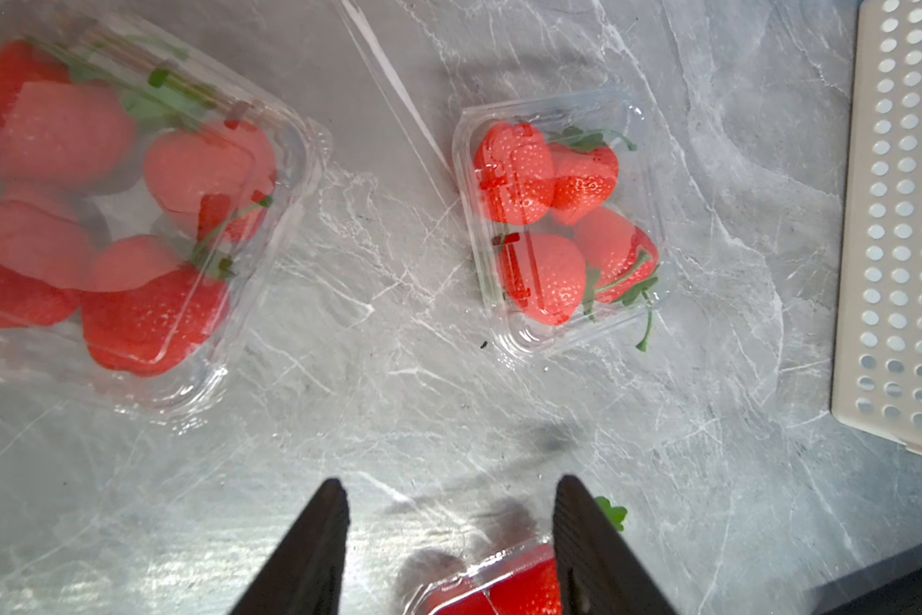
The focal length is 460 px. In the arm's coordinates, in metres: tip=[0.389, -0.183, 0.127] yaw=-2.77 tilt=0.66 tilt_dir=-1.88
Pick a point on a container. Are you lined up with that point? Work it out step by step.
Container: at (63, 137)
Going straight down, the gripper lands at: (343, 378)
Error right in the picture: about -0.085 m
Error up in the picture: about 0.080 m
Picture right, in the arm's axes = (cos(yaw), sin(yaw)) = (cos(-2.77), sin(-2.77)) = (-0.932, -0.363)
Picture up, in the arm's axes = (-sin(yaw), cos(yaw)) = (0.363, -0.932)
Move = error right * picture right + error up * picture up = -0.085 * (-0.932, -0.363) + 0.080 * (0.363, -0.932) = (0.108, -0.044) m
New position = tip + move = (0.389, -0.183) + (0.108, -0.044) = (0.497, -0.227) m
Length of the move = sqrt(0.108^2 + (-0.044)^2) = 0.117 m
Lined up (within 0.02 m)? 0.117 >= 0.02, so no
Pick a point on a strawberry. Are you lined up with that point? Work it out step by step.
Strawberry: at (510, 162)
Going straight down, the gripper lands at: (343, 378)
Error right in the picture: about 0.060 m
Error up in the picture: about 0.085 m
Picture right, in the arm's axes = (cos(yaw), sin(yaw)) = (cos(-2.77), sin(-2.77)) = (-0.932, -0.363)
Picture up, in the arm's axes = (-sin(yaw), cos(yaw)) = (0.363, -0.932)
Move = error right * picture right + error up * picture up = 0.060 * (-0.932, -0.363) + 0.085 * (0.363, -0.932) = (-0.025, -0.101) m
New position = tip + move = (0.389, -0.183) + (-0.025, -0.101) = (0.364, -0.284) m
Length of the move = sqrt((-0.025)^2 + (-0.101)^2) = 0.104 m
Lined up (within 0.02 m)? 0.104 >= 0.02, so no
